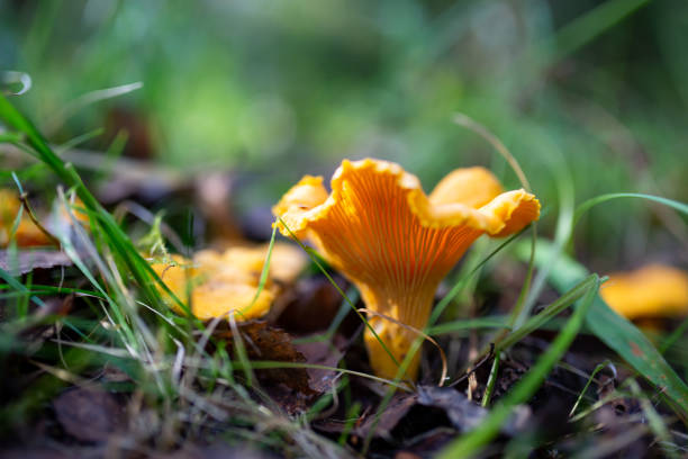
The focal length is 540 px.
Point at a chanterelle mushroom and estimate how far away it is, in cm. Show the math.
Pixel: (398, 237)
Opposite edges: (283, 233), (537, 215)
Apparent size = √((537 - 283)² + (233 - 215)²) = 255 px
Physical size ≈ 5.4 cm
Distance from the camera = focal length · physical size / apparent size = 540 · 5.4 / 255 = 11.4 cm
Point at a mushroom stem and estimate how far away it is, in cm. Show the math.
Pixel: (395, 331)
Opposite edges: (387, 378), (403, 289)
Apparent size = √((403 - 387)² + (378 - 289)²) = 90 px
Physical size ≈ 2.1 cm
Distance from the camera = focal length · physical size / apparent size = 540 · 2.1 / 90 = 12.6 cm
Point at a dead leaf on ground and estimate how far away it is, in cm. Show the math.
Pixel: (467, 410)
Opposite edges: (418, 395), (524, 425)
Apparent size = √((524 - 418)² + (425 - 395)²) = 110 px
Physical size ≈ 2.0 cm
Distance from the camera = focal length · physical size / apparent size = 540 · 2.0 / 110 = 9.8 cm
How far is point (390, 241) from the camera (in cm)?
11.3
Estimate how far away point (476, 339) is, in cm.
13.9
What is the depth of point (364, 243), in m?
0.115
